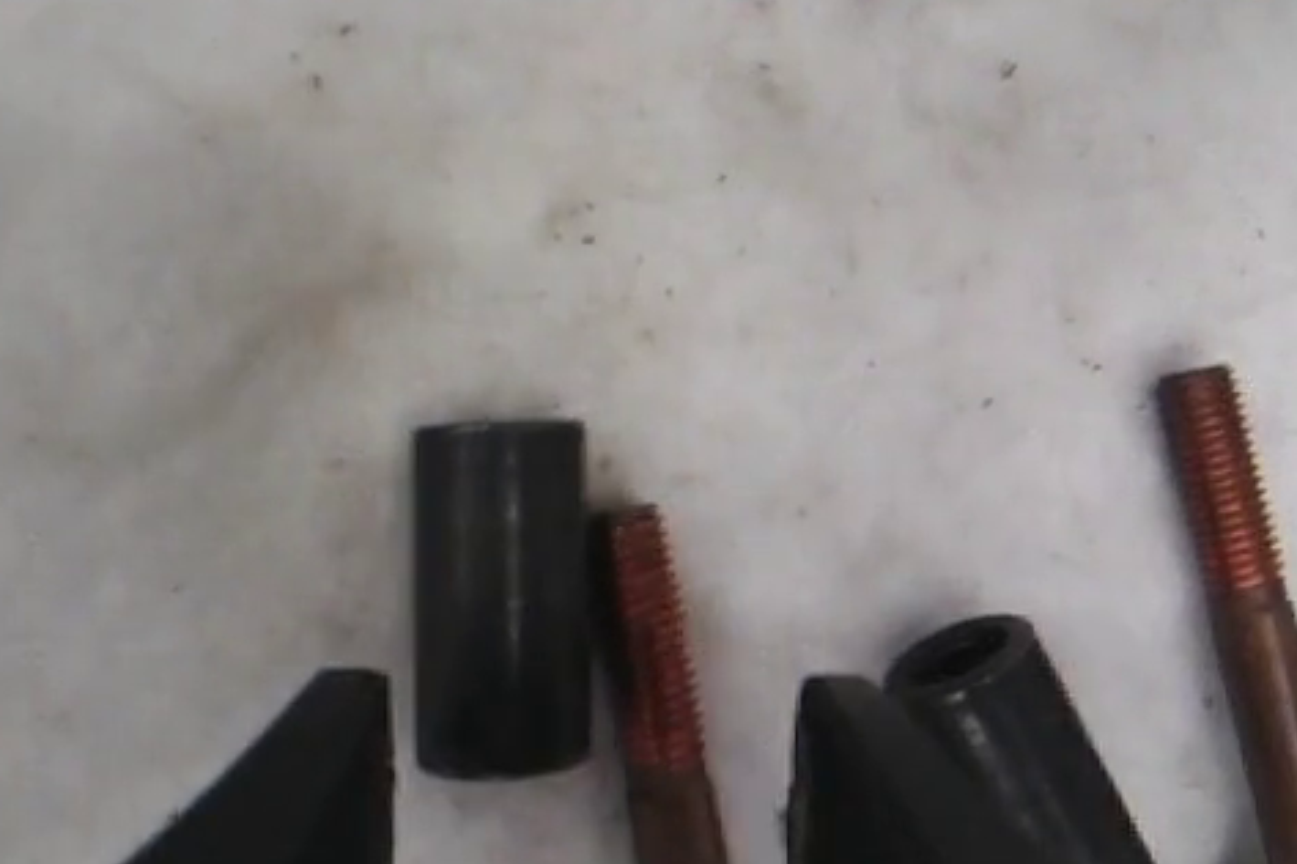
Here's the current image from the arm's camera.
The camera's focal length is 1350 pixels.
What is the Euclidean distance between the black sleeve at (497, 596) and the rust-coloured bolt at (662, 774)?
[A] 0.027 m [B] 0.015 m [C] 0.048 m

[A] 0.027 m

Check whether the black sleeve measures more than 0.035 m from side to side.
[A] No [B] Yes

[A] No

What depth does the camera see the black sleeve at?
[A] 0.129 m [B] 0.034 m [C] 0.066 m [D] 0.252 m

[A] 0.129 m

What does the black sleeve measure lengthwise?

0.034 m.

